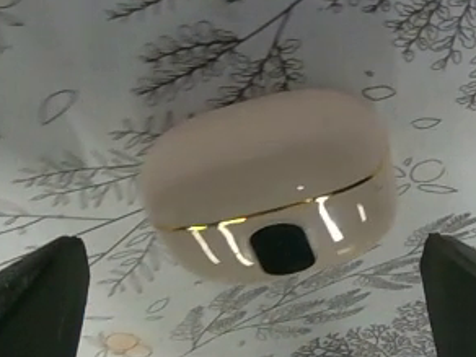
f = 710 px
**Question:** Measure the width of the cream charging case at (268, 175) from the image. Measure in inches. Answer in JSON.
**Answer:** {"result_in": 2.0}

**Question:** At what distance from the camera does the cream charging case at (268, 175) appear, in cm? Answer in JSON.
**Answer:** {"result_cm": 13.8}

